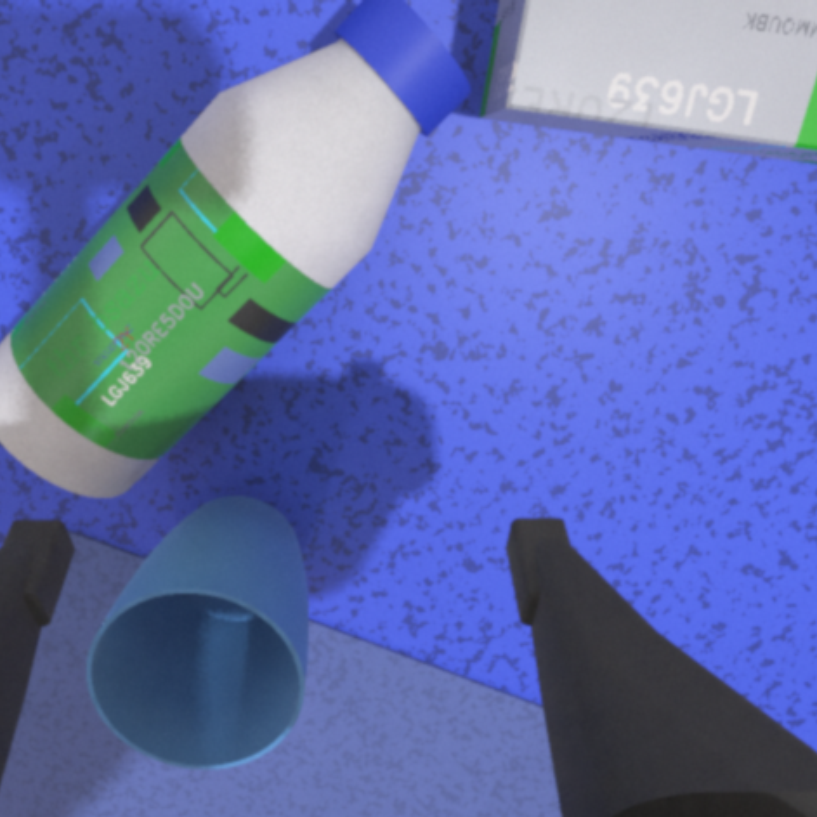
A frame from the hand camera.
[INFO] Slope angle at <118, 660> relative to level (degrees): 88
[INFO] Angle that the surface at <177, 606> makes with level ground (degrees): 79
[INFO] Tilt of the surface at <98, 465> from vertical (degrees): 56
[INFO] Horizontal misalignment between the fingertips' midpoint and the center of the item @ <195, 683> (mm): 65
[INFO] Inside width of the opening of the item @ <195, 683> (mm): 48
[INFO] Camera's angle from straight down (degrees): 19
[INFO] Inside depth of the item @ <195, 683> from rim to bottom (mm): 53
